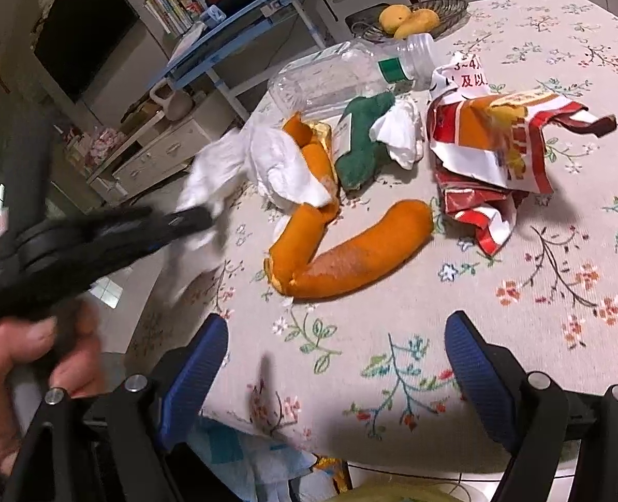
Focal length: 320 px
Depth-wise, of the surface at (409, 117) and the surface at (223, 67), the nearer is the surface at (409, 117).
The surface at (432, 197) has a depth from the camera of 16 cm.
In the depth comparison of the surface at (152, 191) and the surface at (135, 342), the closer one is the surface at (135, 342).
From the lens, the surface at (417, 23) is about 28 cm away.
